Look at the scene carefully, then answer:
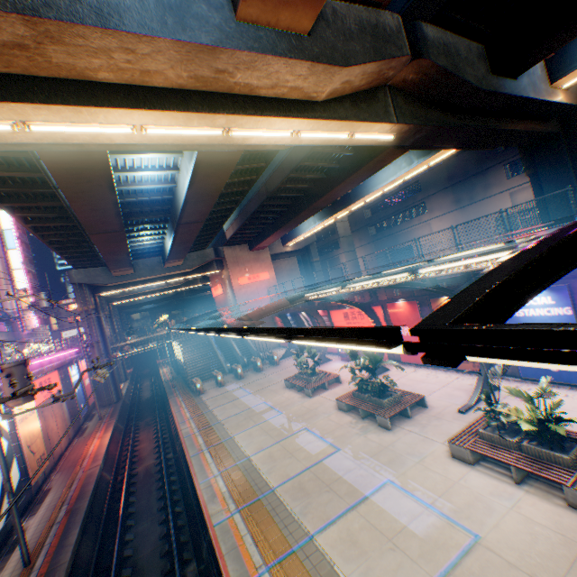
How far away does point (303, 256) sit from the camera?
46.9m

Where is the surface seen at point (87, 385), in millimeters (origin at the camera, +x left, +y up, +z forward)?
(19447, -9354, 27844)

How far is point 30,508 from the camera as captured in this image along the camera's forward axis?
14.0 m

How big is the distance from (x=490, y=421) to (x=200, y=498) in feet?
36.7

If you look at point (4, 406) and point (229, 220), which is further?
point (229, 220)

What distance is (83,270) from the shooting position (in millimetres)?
31828

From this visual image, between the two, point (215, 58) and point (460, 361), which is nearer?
point (460, 361)

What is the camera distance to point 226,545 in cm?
898

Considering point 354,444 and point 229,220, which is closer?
point 354,444

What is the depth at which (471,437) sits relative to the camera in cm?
1012

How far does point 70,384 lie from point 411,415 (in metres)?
27.7

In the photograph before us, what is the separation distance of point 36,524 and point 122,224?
15446mm

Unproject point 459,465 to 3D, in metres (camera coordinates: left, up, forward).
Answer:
(-5.78, -6.00, 9.77)

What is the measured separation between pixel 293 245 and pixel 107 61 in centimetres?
3784

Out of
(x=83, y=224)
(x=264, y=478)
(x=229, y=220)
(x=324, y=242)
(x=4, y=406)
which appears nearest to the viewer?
(x=264, y=478)

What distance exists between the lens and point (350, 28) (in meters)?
8.68

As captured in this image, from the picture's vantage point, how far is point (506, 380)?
1473 centimetres

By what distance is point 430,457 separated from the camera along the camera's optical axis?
34.5 ft

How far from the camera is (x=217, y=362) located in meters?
34.0

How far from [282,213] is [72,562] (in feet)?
89.2

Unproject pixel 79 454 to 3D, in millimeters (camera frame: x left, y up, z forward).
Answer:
(14141, -11270, 19547)

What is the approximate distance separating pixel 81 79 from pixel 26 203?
13183mm

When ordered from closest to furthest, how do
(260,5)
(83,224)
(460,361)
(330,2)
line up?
(460,361) < (260,5) < (330,2) < (83,224)
